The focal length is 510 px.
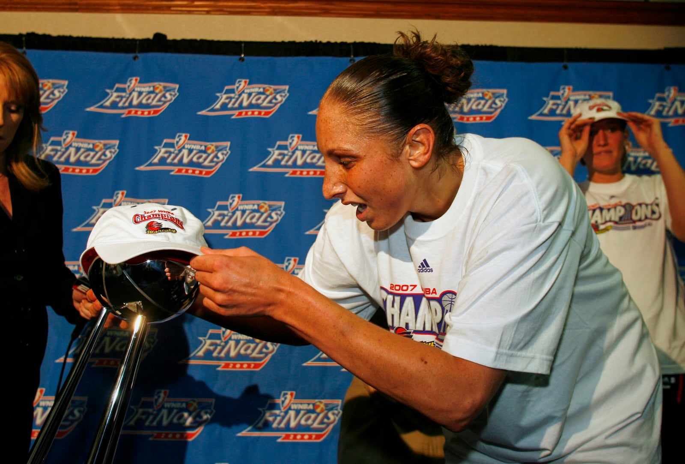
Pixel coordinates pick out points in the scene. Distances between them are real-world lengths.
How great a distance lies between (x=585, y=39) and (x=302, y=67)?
1502mm

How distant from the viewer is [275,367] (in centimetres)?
219

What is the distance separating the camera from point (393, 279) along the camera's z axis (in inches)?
48.6

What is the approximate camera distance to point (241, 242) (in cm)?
225

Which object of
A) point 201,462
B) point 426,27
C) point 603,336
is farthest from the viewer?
point 426,27

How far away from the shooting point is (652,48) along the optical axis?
269cm

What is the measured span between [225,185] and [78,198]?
0.63 m

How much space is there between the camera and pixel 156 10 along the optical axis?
2.52 meters

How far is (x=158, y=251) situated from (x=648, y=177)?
84.1 inches

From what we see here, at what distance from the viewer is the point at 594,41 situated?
266 cm

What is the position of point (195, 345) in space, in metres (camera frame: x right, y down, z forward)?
(-0.63, 0.48, 2.19)

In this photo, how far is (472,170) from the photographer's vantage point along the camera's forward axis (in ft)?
3.57

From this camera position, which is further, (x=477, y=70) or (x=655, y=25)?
(x=655, y=25)

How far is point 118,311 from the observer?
1.10 meters

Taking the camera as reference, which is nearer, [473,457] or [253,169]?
[473,457]

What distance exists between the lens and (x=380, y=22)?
2613mm

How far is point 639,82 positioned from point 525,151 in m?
1.81

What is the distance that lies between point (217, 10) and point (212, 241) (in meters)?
1.17

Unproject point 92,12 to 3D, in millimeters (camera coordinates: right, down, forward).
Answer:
(-1222, -1072, 2502)

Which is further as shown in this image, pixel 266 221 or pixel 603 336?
pixel 266 221

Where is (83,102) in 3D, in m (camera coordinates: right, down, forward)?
(-1.15, -0.58, 2.28)

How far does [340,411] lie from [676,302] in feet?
4.88

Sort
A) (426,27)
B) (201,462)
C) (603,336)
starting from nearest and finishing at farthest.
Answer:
(603,336), (201,462), (426,27)
